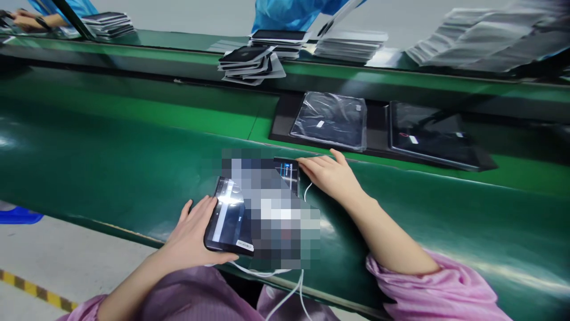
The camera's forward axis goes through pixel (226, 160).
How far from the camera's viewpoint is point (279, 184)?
289 mm

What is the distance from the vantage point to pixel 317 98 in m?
0.43

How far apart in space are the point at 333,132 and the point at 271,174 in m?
0.22

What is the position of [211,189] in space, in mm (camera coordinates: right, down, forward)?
(-34, 86, 316)

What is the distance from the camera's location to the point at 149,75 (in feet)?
2.04

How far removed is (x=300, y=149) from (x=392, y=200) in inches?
8.95

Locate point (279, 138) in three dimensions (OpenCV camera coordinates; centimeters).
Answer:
(14.0, -7.8, 37.5)

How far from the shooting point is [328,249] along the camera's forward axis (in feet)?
0.83

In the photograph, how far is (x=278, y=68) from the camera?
0.51 m

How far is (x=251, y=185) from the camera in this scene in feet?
0.95

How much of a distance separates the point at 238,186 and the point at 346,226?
229 millimetres

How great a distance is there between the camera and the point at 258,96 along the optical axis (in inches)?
19.54

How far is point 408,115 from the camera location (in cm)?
38.3

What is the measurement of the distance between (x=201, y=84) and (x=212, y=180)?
529mm

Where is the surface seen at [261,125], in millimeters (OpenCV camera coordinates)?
(104, -141, 420)

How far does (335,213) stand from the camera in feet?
0.93

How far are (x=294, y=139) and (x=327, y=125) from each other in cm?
10.2

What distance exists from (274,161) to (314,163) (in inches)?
2.98
